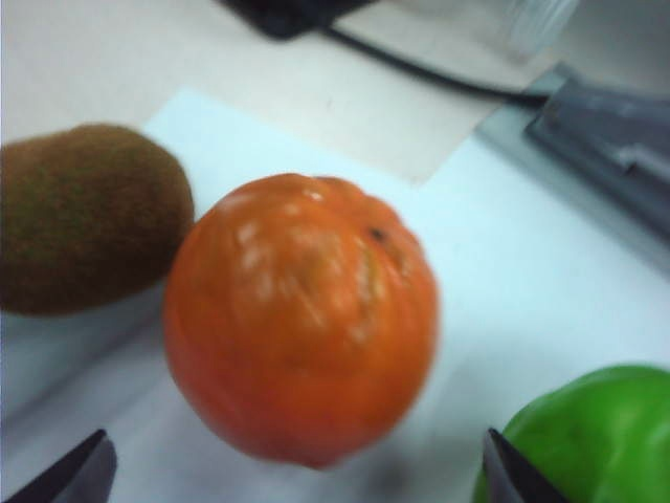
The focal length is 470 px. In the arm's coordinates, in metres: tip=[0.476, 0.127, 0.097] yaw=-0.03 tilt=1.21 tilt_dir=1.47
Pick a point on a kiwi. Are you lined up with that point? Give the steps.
Kiwi: pixel (96, 209)
Going straight down, the gripper lands at: (292, 448)
Offset right in the picture ≈ -0.060 m
Offset up in the picture ≈ 0.060 m
Picture right, in the arm's axes = (cos(yaw), sin(yaw)) = (cos(-0.03), sin(-0.03)) = (1.000, -0.030)
Picture up, in the arm's axes = (-sin(yaw), cos(yaw)) = (0.030, 1.000)
Move = offset right · picture right + offset up · picture up = -0.060 · (1.000, -0.030) + 0.060 · (0.030, 1.000) = (-0.058, 0.062) m
Target = tip + move = (0.476, 0.127) + (-0.058, 0.062) = (0.418, 0.189) m
Length of the move = √((-0.058)² + 0.062²) = 0.085 m
Lined up (within 0.02 m)? 0.085 ≥ 0.02, so no
